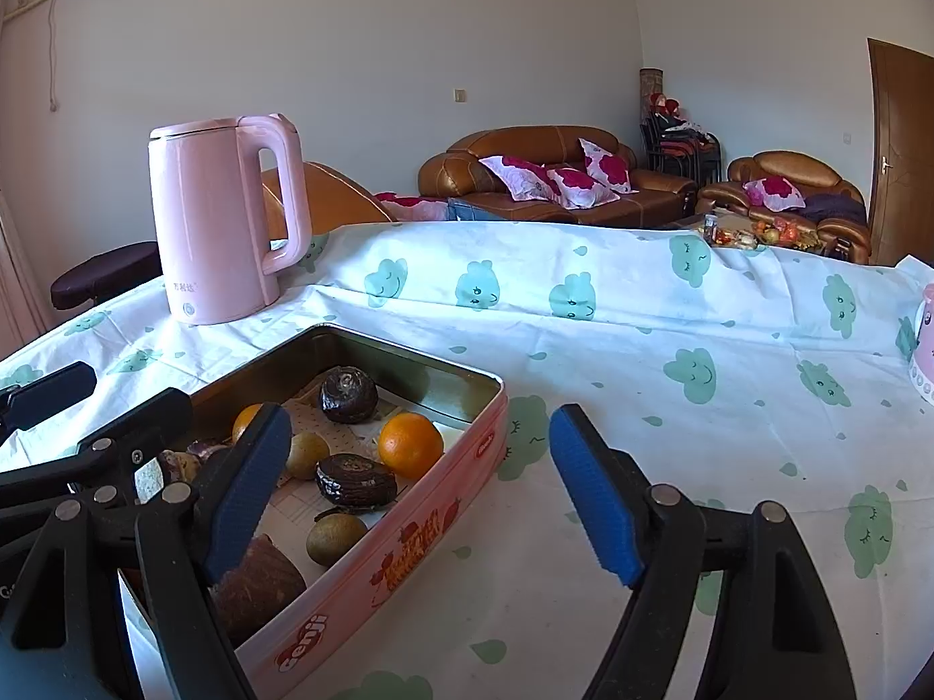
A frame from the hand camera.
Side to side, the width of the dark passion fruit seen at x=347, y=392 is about 4 cm.
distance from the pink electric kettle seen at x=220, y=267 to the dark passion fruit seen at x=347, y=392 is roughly 24 cm
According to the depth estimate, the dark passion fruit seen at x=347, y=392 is 25 cm from the camera.
